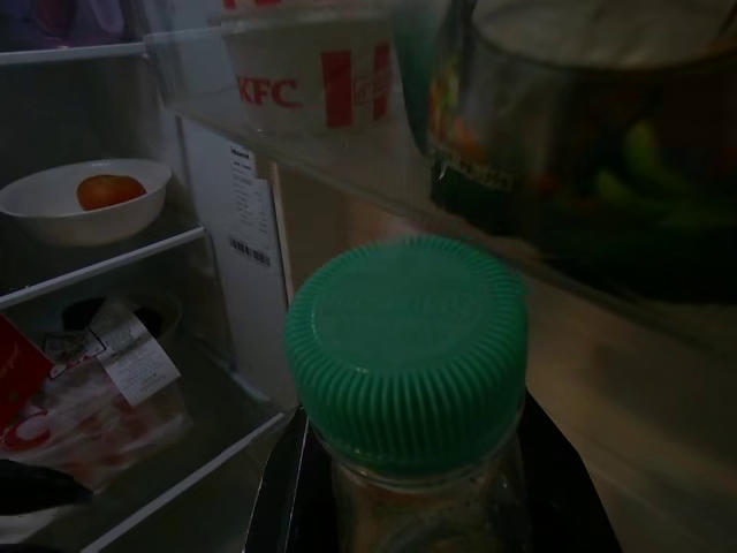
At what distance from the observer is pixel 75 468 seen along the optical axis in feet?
1.522

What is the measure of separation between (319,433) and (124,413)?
50.1 centimetres

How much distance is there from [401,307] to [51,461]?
53.4cm

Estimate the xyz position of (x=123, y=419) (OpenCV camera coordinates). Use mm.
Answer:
(-256, 155, 482)

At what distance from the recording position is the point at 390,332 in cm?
6.0

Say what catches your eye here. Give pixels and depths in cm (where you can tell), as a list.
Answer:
- clear glass jar [425, 507]
- ribbed green plastic cap [405, 347]: 5.8 cm

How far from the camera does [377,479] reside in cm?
6.1

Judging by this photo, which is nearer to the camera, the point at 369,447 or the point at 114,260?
the point at 369,447

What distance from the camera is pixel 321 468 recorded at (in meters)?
0.069

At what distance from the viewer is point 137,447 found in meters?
0.495

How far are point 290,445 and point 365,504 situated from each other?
0.62 inches

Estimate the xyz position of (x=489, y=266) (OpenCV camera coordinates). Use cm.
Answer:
(1.8, -0.1, 6.9)

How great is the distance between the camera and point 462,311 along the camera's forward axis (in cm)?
6.2

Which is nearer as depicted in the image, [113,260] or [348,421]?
[348,421]

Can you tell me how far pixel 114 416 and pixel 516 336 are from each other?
1.720 feet

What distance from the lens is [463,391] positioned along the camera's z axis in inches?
2.14

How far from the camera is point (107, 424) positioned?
18.78 inches
